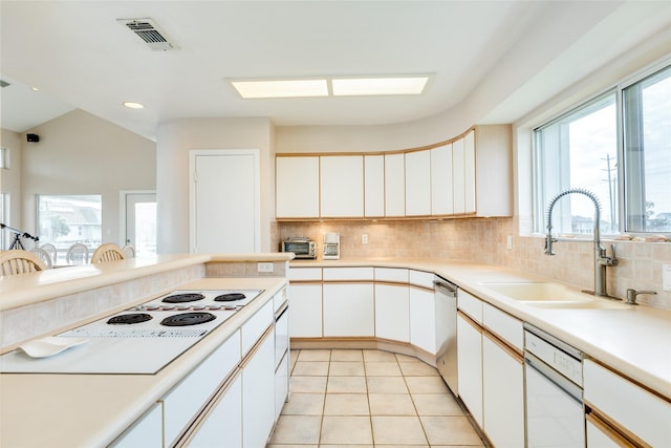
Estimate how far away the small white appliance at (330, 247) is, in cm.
362.4
